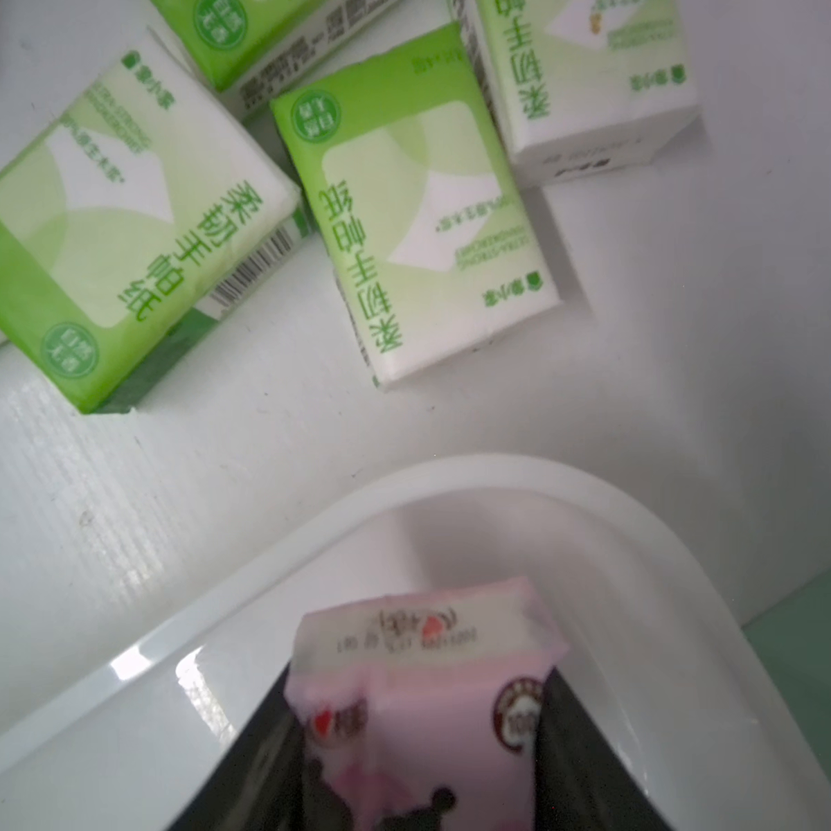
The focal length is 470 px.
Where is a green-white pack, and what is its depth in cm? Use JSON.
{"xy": [387, 131], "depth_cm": 11.7}
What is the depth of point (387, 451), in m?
0.143
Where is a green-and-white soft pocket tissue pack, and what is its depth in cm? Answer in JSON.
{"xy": [581, 67], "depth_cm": 12.0}
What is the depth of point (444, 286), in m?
0.118
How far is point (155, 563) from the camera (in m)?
0.138
